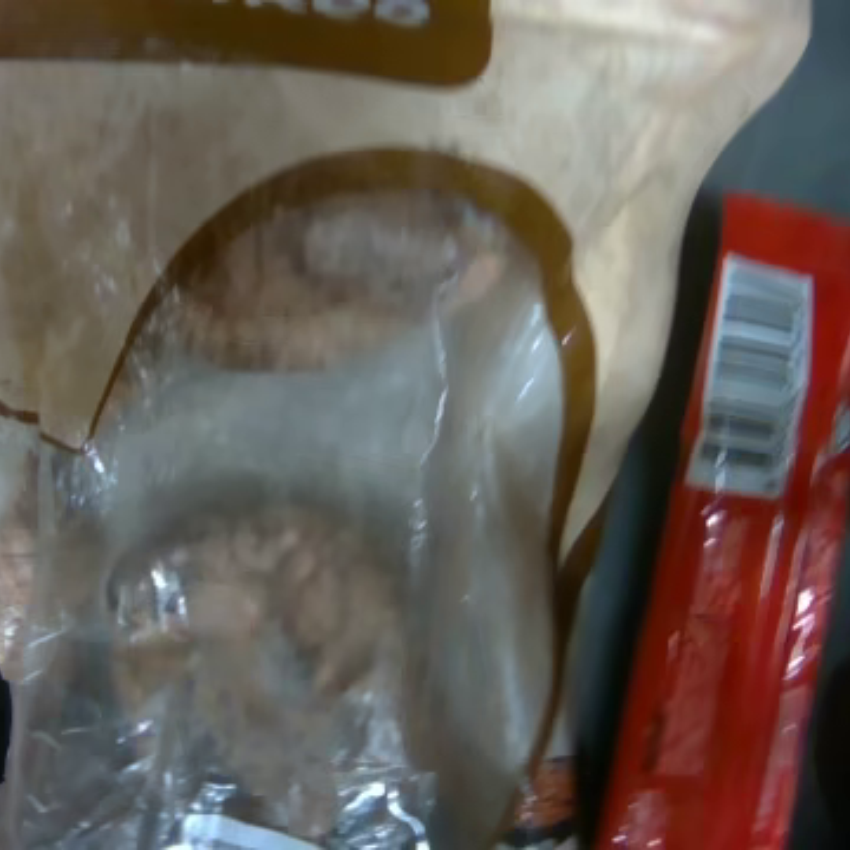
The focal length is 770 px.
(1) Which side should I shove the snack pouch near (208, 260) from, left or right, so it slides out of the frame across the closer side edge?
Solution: Right.
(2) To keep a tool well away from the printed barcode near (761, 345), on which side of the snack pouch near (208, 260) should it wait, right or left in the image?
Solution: Left.
